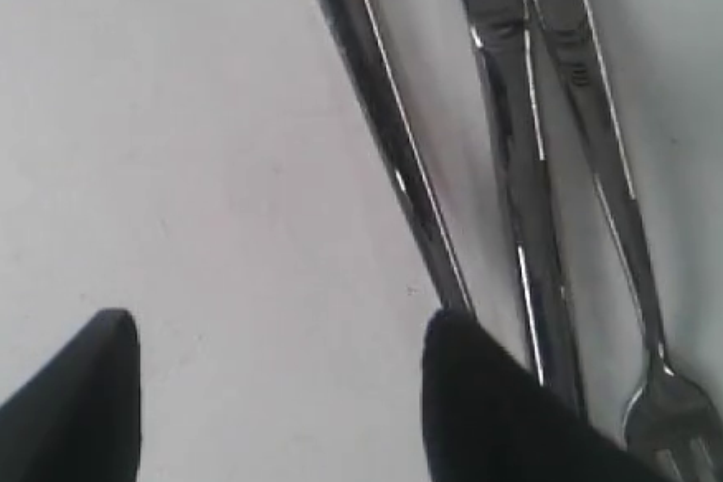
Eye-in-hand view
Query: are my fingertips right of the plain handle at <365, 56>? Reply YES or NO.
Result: NO
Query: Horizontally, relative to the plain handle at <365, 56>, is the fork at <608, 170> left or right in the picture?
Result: Right
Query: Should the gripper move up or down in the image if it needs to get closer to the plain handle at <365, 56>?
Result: Up
